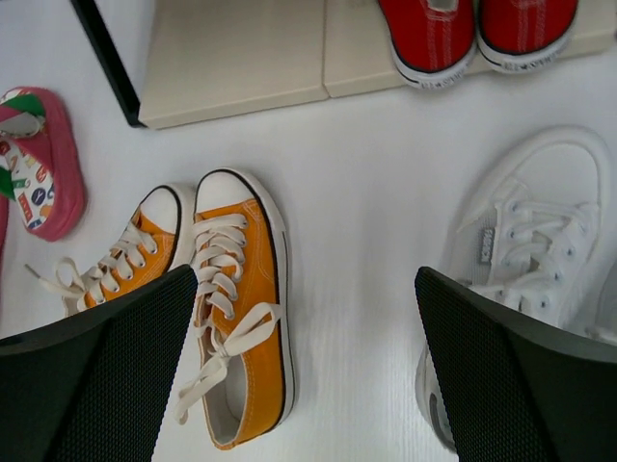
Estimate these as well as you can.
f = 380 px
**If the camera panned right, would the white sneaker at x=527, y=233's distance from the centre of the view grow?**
no

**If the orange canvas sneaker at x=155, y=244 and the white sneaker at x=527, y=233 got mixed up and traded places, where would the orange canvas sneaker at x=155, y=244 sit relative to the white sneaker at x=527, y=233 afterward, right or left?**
right

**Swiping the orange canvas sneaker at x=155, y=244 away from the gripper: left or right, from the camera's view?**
left

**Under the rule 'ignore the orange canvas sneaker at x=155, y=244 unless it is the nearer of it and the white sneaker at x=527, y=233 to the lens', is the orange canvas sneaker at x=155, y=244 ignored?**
yes

